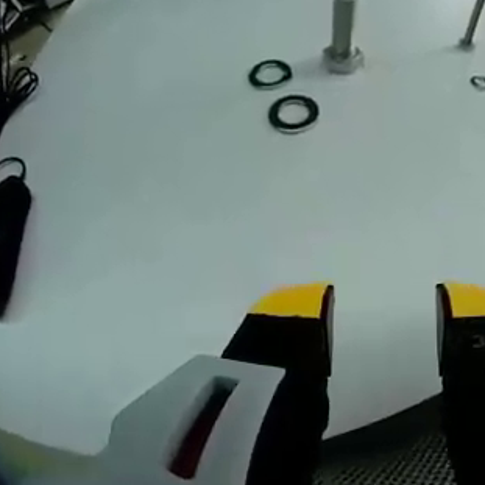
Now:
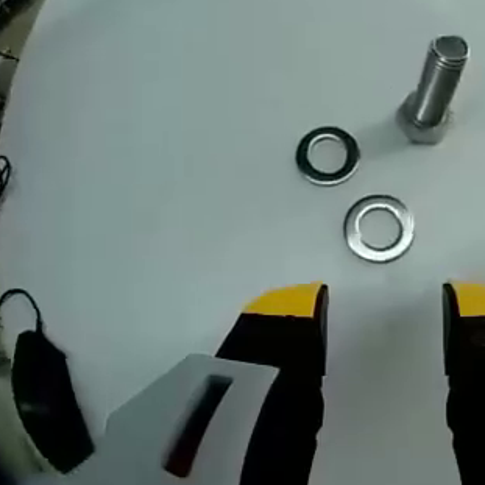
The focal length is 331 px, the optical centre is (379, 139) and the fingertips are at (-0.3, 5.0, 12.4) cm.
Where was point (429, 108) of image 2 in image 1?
[336, 38]
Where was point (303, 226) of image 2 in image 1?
[241, 115]
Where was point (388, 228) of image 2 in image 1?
[300, 114]
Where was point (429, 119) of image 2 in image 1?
[341, 50]
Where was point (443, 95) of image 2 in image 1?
[345, 26]
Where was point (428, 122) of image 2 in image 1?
[341, 53]
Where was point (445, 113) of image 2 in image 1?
[352, 45]
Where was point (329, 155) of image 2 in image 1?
[271, 74]
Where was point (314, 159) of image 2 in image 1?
[259, 76]
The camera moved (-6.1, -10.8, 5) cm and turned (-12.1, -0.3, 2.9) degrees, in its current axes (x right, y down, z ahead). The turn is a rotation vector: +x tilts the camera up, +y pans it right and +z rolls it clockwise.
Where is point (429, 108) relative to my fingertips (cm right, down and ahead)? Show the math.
In image 1: (336, 38)
Lens distortion: small
With the camera's turn undone = (336, 38) rotated by (12.1, 0.3, -2.9) degrees = (326, -42)
Shift in y = -42 − 108 = -150 px
Pixels from centre = -42 − 139 = -181 px
Depth = (focal length × move down − pixels from centre × move ahead) / shift = (331 × (-10.8) − (-181) × 5) / (-150) = (-3574.8 − (-905)) / (-150) = -2669.8 / (-150) = 17.8 cm
Right of the camera = (x − centre x) × depth / focal length = (429 − 379) × 17.8 / 331 = 2.7 cm
Down from the camera = (y − centre y) × depth / focal length = (108 − 139) × 17.8 / 331 = -1.7 cm
Offset = (right, down, depth) − fingertips = (2.7, -1.7, 17.8) − (-0.3, 5.0, 12.4) = (3.0, -6.7, 5.4) cm
Would closing now pinch that exact spot? no
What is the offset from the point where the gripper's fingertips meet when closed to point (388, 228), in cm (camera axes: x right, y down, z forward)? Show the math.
In image 1: (300, 114)
Lens distortion: small
With the camera's turn undone = (300, 114) rotated by (12.1, 0.3, -2.9) degrees = (296, 46)
Shift in y = 46 − 228 = -182 px
Pixels from centre = 46 − 139 = -93 px
Depth = (focal length × move down − pixels from centre × move ahead) / shift = (331 × (-10.8) − (-93) × 5) / (-182) = (-3574.8 − (-465)) / (-182) = -3109.8 / (-182) = 17.1 cm
Right of the camera = (x − centre x) × depth / focal length = (388 − 379) × 17.1 / 331 = 0.5 cm
Down from the camera = (y − centre y) × depth / focal length = (228 − 139) × 17.1 / 331 = 4.6 cm
Offset = (right, down, depth) − fingertips = (0.5, 4.6, 17.1) − (-0.3, 5.0, 12.4) = (0.8, -0.4, 4.7) cm
Would closing now pinch that exact spot? no
